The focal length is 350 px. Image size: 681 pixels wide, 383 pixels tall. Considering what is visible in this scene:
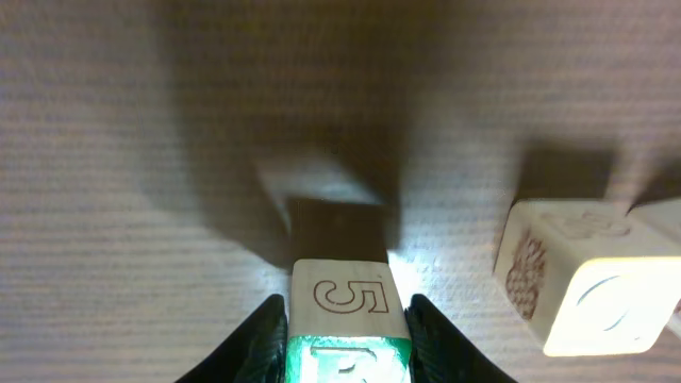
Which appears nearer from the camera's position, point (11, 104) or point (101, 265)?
point (11, 104)

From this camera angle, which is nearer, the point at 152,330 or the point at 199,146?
the point at 199,146

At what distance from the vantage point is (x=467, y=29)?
0.08 metres

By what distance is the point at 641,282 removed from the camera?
0.08 metres

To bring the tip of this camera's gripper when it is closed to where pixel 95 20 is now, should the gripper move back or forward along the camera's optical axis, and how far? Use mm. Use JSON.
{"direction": "back", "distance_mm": 20}

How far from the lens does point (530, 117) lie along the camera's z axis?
0.09 m

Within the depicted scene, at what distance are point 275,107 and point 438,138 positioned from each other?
0.143 feet

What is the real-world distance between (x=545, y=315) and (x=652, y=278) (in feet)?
0.08

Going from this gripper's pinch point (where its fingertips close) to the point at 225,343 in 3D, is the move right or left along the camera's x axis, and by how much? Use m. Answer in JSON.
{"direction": "left", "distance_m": 0.023}

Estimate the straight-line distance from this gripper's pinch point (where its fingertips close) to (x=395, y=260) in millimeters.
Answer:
25

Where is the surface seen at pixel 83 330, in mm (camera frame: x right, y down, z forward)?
(-85, 45, 111)

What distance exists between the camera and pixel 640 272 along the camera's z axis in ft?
0.26

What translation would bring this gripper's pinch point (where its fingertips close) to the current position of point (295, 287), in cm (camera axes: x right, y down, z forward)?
(-1.2, -0.8, -0.3)

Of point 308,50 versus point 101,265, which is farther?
point 101,265

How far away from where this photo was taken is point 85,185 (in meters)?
0.09

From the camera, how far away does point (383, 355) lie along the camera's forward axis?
3.15 inches

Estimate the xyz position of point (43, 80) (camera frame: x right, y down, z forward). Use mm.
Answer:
(-70, -26, 80)

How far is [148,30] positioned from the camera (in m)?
0.08

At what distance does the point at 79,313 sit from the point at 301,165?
87 millimetres

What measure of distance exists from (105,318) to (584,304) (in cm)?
13.8

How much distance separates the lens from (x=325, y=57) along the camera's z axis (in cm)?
8.2

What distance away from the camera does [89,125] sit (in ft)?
0.28

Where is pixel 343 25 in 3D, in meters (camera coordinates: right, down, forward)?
(0.000, -0.039, 0.080)

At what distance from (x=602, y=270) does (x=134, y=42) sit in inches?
4.67
